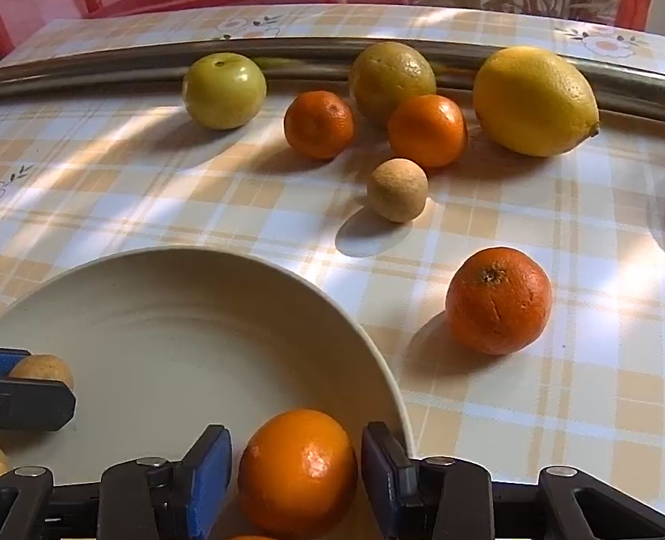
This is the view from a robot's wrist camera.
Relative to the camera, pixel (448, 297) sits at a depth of 0.197 meters.
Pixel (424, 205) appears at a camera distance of 0.241 meters.
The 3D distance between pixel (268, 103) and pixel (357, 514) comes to 0.256 meters.
